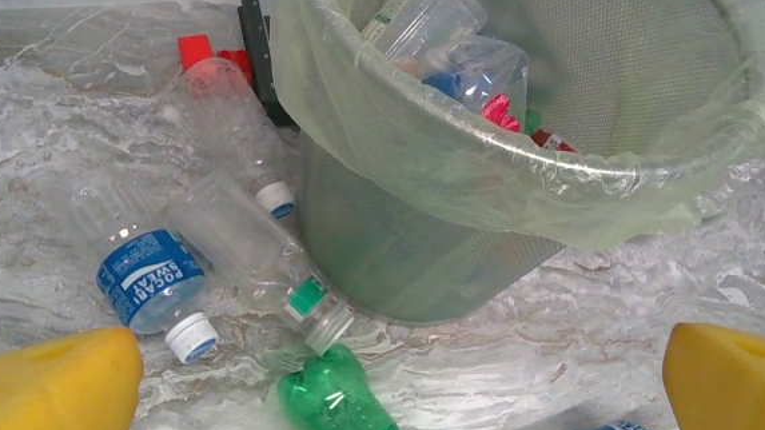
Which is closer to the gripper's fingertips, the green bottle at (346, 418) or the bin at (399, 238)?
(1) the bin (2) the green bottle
(1)
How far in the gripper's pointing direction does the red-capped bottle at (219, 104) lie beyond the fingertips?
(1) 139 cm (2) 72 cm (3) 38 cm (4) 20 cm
(3)
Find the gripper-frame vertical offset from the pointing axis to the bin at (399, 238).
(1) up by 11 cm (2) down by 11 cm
(2)
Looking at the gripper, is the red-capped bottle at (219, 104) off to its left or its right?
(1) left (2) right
(1)
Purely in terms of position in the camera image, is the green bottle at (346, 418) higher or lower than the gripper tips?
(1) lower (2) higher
(1)
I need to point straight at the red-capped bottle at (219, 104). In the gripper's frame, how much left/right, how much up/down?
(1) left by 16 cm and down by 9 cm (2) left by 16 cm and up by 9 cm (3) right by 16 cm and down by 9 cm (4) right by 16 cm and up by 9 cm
(1)
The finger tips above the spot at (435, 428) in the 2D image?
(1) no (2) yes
(2)
